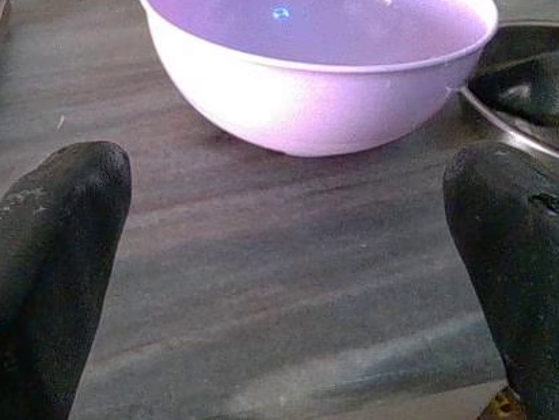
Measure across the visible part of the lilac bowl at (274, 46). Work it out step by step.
Real size: about 11.4 cm
Opposite edges: (153, 46), (486, 46)
Size in the image = 486 - 153 = 333 px
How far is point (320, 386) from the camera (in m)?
0.150
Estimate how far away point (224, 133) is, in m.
0.239
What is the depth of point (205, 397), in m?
0.144
